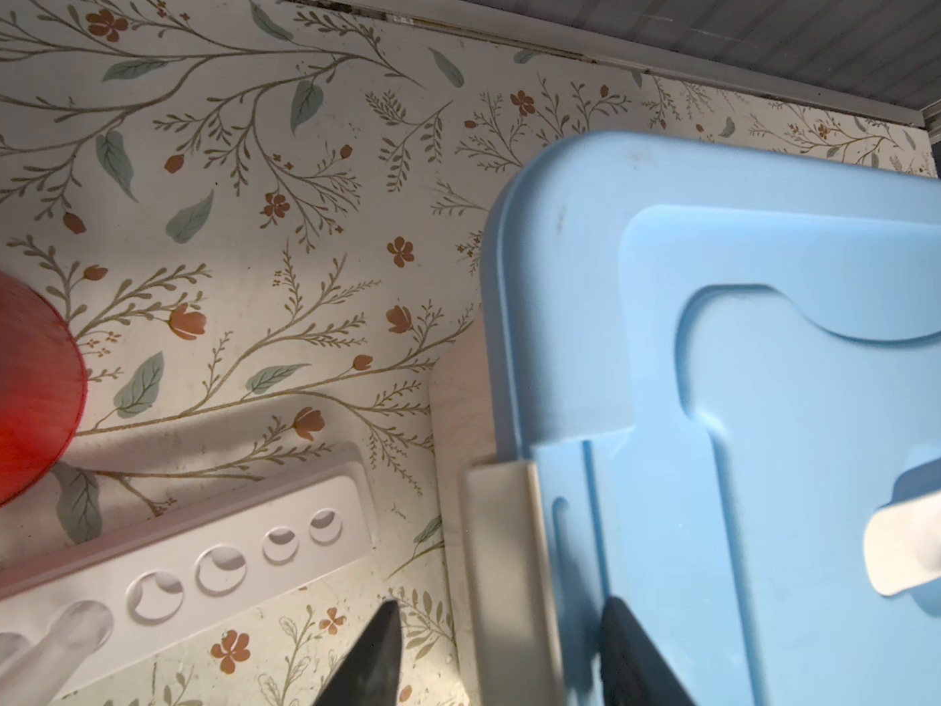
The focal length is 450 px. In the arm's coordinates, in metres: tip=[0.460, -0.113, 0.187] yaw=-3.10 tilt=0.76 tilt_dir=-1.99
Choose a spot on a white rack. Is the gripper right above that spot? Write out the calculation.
White rack: pixel (245, 558)
Spot straight below the gripper: (495, 629)
Error right in the image ≈ -0.057 m
Error up in the image ≈ -0.002 m
Image right, in the arm's axes = (cos(yaw), sin(yaw)) = (cos(-3.10), sin(-3.10)) = (-0.999, -0.042)
Image up, in the arm's axes = (-sin(yaw), cos(yaw)) = (0.042, -0.999)
Move = error right × image right + error up × image up = -0.057 × (-0.999, -0.042) + (-0.002) × (0.042, -0.999) = (0.057, 0.004) m
Goal = tip + move = (0.460, -0.113) + (0.057, 0.004) = (0.517, -0.109) m
Length of the move = √(0.057² + 0.004²) = 0.057 m
Lined up (within 0.02 m)? 0.057 ≥ 0.02, so no
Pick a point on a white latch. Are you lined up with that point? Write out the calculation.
White latch: pixel (509, 594)
Spot straight below the gripper: (495, 629)
Error right in the image ≈ 0.002 m
Error up in the image ≈ 0.007 m
Image right, in the arm's axes = (cos(yaw), sin(yaw)) = (cos(-3.10), sin(-3.10)) = (-0.999, -0.042)
Image up, in the arm's axes = (-sin(yaw), cos(yaw)) = (0.042, -0.999)
Move = error right × image right + error up × image up = 0.002 × (-0.999, -0.042) + 0.007 × (0.042, -0.999) = (-0.002, -0.007) m
Goal = tip + move = (0.460, -0.113) + (-0.002, -0.007) = (0.458, -0.120) m
Length of the move = √((-0.002)² + (-0.007)²) = 0.007 m
Lined up (within 0.02 m)? 0.007 < 0.02, so yes
